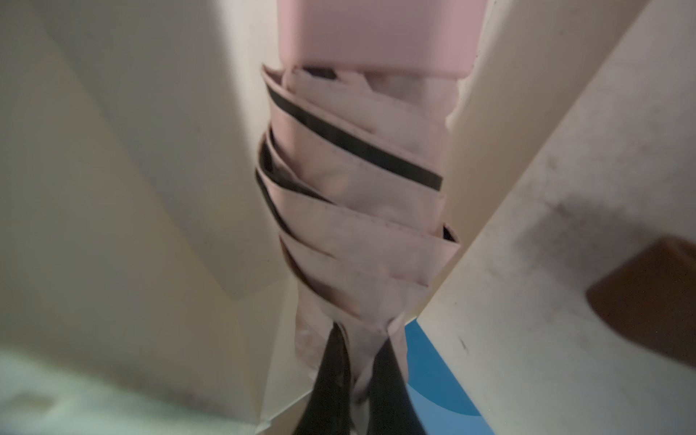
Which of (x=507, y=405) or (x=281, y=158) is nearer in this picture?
(x=281, y=158)

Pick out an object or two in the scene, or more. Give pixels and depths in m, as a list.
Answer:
- folded pink umbrella (357, 207): 0.067 m

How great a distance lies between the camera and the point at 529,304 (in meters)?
0.097

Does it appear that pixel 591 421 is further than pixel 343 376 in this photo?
Yes

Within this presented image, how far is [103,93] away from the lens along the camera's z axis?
0.213 ft

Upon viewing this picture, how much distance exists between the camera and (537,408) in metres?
0.103

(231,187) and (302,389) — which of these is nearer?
(231,187)

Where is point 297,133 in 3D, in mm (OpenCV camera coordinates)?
(-13, -18, 64)

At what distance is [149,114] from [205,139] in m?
0.016

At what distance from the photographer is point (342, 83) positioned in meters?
0.058

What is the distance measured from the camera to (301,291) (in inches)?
3.37

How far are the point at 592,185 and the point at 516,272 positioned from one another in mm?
41

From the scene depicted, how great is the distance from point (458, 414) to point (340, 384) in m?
0.551

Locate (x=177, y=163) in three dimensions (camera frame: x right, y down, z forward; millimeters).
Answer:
(-60, -14, 86)

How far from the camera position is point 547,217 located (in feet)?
0.273

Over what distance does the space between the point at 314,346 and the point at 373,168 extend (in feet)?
0.227

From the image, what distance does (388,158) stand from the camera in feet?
0.205

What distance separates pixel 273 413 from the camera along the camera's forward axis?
0.136 meters
